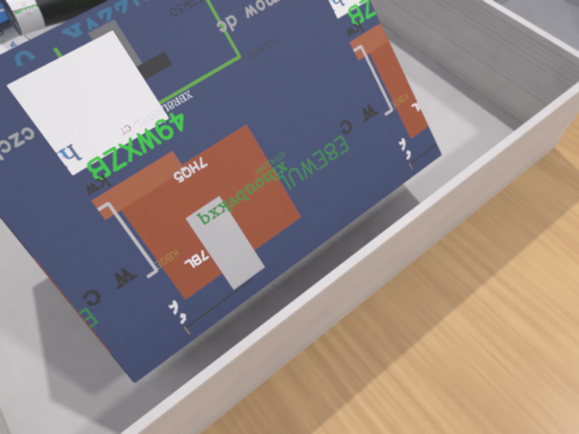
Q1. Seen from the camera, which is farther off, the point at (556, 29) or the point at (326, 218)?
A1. the point at (556, 29)

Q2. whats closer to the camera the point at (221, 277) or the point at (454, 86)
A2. the point at (221, 277)

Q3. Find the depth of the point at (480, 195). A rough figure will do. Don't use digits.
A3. thirty centimetres

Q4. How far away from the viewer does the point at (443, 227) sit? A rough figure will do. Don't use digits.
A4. twenty-nine centimetres

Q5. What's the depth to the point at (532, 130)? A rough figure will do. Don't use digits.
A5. twenty-seven centimetres

